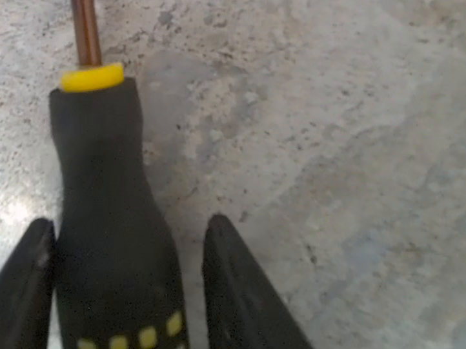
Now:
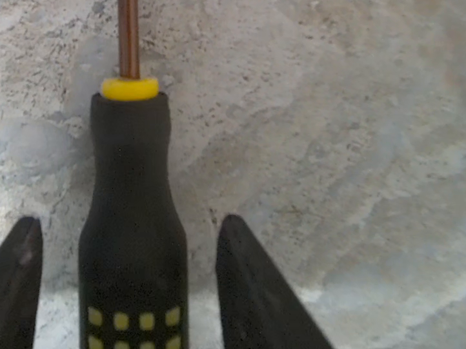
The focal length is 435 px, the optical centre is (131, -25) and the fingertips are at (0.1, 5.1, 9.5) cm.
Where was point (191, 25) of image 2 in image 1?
[275, 33]
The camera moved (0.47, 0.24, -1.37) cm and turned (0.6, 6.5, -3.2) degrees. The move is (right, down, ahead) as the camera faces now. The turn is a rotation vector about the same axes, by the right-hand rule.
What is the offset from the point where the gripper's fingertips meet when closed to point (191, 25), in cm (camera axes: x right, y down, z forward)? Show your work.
Same point in image 1: (275, 33)
Lens distortion: small
With the camera's turn undone = (275, 33) rotated by (-0.6, -6.5, 3.2) degrees = (219, 42)
Shift in x = 219 - 191 = 28 px
Pixels from centre = 219 - 131 = 88 px
Depth = (focal length * move right - pixels from centre * move ahead) / shift = (435 * 0.47 - 88 * (-1.37)) / 28 = (204.45 - (-120.56)) / 28 = 325.01 / 28 = 11.6 cm
Right of the camera = (x - centre x) * depth / focal length = (191 - 131) * 11.6 / 435 = 1.6 cm
Down from the camera = (y - centre y) * depth / focal length = (25 - (-25)) * 11.6 / 435 = 1.3 cm
Offset = (right, down, depth) - fingertips = (1.6, 1.3, 11.6) - (0.1, 5.1, 9.5) = (1.5, -3.8, 2.1) cm
If I closed now, would that point be between the fingertips? no
